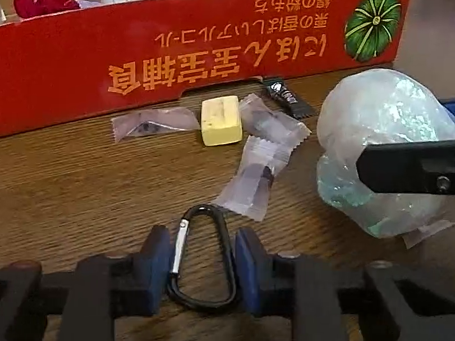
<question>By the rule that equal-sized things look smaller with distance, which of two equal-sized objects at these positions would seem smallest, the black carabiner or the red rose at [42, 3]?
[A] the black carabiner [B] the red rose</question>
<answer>[B]</answer>
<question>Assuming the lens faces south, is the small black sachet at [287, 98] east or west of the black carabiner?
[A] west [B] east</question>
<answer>[A]</answer>
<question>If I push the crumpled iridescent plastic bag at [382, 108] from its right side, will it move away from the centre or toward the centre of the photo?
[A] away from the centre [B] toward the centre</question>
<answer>[B]</answer>
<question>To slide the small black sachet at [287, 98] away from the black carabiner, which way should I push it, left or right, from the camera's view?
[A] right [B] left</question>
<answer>[A]</answer>
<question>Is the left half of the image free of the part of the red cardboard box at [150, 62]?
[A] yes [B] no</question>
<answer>[B]</answer>
